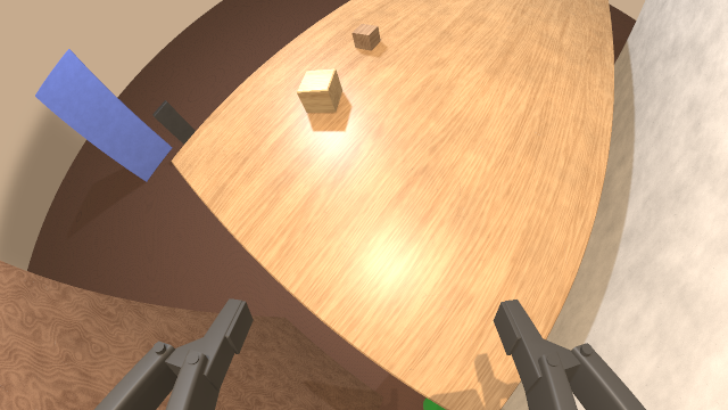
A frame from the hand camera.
**Question:** Which one is less far from the gripper tips: the cube at (366, 37) or the block at (320, 91)?
**Answer:** the block

**Question:** how far do I still have to push forward to be even with the spot at (422, 66)
Measure in inches. Round it.
**Answer:** about 13 in

**Question:** how far left or right do the fingers have to go to be in line with the spot at (463, 41)
Measure in inches. Round it.
**Answer:** right by 6 in

**Question:** L/R offset to the spot at (422, 66) from the tips, in inches? Round it.
**Answer:** right by 3 in

**Question:** How far does the hand need to go straight ahead to be even with the spot at (382, 313), in inches? Round it.
**Answer:** about 4 in

**Question:** Can you confirm the jaws are lined up with the spot at (382, 313) to within 2 in? Answer yes or no.
**Answer:** no

**Question:** Gripper-frame vertical error to the spot at (463, 41), in inches? Round it.
**Answer:** up by 6 in

